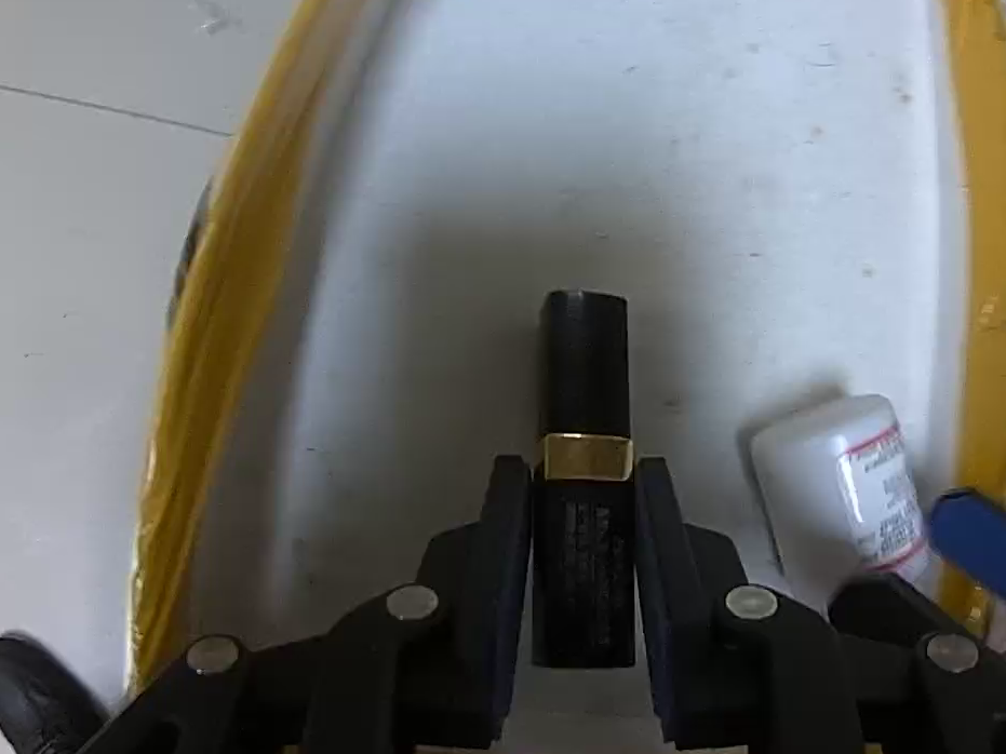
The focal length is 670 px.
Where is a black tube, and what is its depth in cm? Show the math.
Position in the image: (584, 435)
Edges: (534, 479), (630, 479)
Size in the image = 630 - 534 = 96 px
Real size ≈ 1.6 cm
Depth = focal length * real size / size in the image = 670 * 1.6 / 96 = 11.2 cm
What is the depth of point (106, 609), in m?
0.430
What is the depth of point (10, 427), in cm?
42.4
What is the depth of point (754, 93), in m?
0.182
